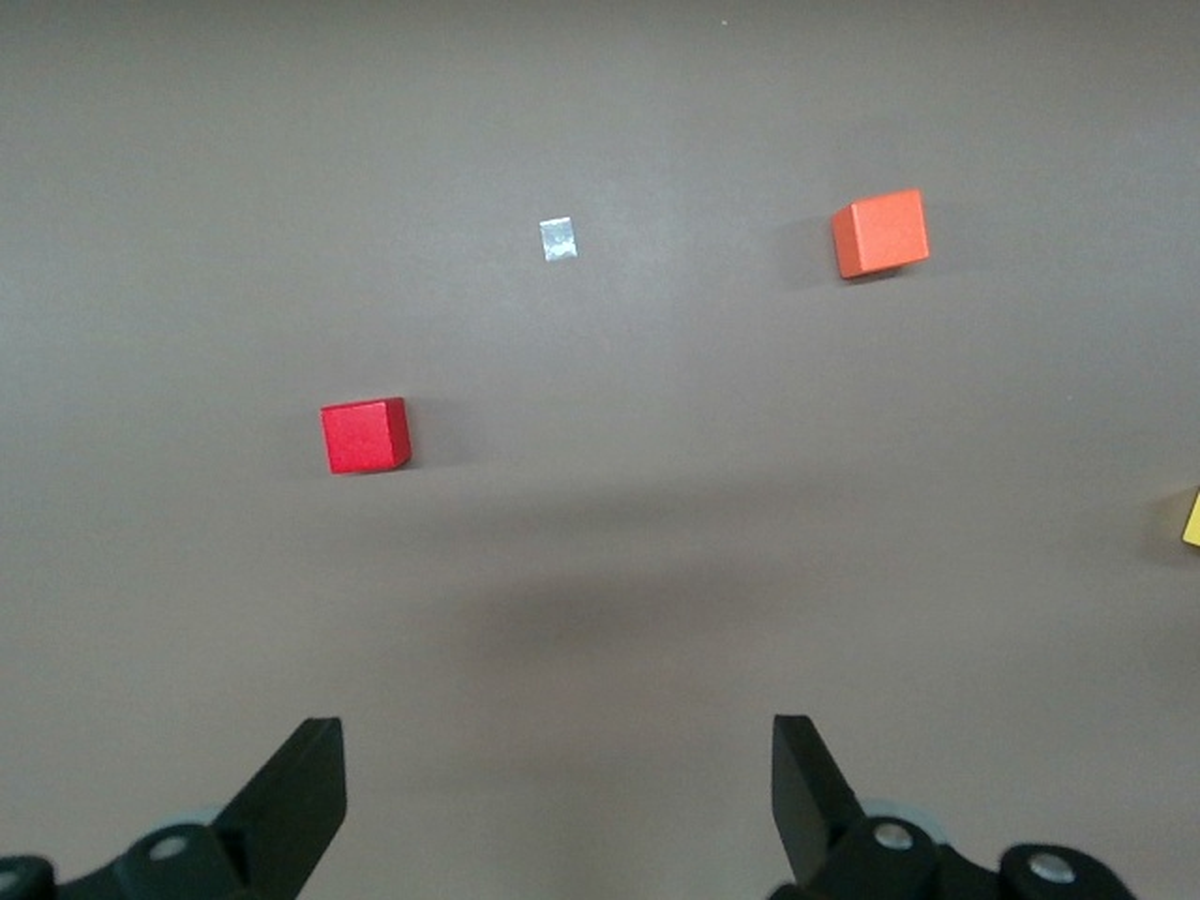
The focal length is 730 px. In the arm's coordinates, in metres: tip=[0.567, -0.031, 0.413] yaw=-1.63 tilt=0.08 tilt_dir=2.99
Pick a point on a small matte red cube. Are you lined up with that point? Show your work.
Small matte red cube: pixel (368, 430)
Where the gripper would land: (596, 447)
Offset right in the image: about -0.164 m
Offset up in the image: about 0.023 m
Image right, in the arm's axes = (cos(yaw), sin(yaw)) = (cos(-1.63), sin(-1.63)) = (-0.059, -0.998)
Image up, in the arm's axes = (-sin(yaw), cos(yaw)) = (0.998, -0.059)
Move = offset right * image right + offset up * image up = -0.164 * (-0.059, -0.998) + 0.023 * (0.998, -0.059) = (0.033, 0.162) m
Target = tip + move = (0.567, -0.031) + (0.033, 0.162) = (0.600, 0.131) m
Distance to move = sqrt(0.033^2 + 0.162^2) = 0.165 m
Lined up (within 0.02 m)? 0.165 >= 0.02, so no
